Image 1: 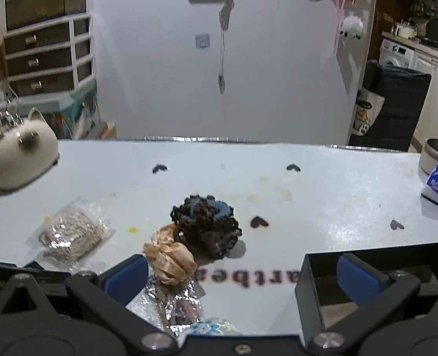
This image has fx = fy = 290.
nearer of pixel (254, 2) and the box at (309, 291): box at (309, 291)
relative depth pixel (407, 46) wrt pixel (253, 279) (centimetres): 181.0
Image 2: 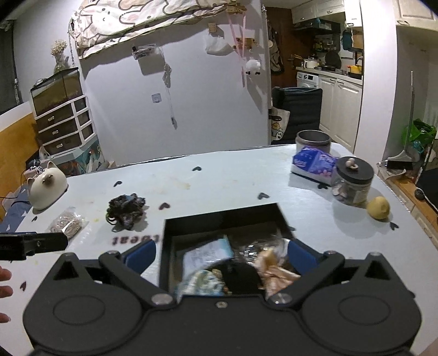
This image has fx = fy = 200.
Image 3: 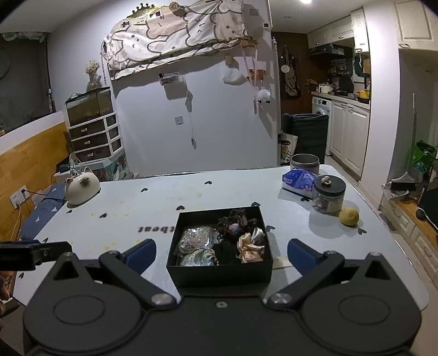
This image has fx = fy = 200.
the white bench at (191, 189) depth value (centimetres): 73.9
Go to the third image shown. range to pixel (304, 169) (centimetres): 63.7
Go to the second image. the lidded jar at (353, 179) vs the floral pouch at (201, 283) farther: lidded jar
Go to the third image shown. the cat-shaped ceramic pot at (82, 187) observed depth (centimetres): 70.8
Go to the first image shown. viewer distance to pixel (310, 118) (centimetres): 123.3
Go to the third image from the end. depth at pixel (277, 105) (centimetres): 121.0
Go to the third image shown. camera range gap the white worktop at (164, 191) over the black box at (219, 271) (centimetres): 39.3
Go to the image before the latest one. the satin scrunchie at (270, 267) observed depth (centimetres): 25.8
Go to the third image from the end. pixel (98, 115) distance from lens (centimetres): 125.5
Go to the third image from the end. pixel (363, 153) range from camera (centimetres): 61.8
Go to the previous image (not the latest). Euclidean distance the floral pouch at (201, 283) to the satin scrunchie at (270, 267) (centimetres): 9.9
